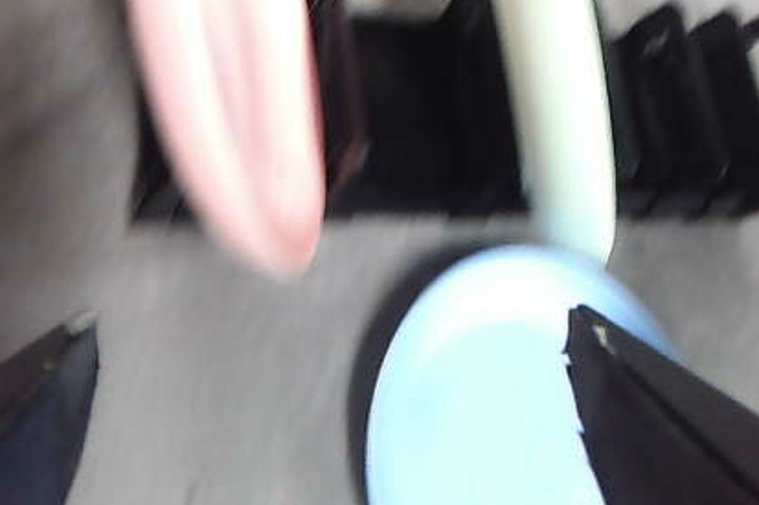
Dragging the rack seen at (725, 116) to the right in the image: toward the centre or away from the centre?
away from the centre
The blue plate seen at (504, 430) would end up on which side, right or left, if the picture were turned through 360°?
right
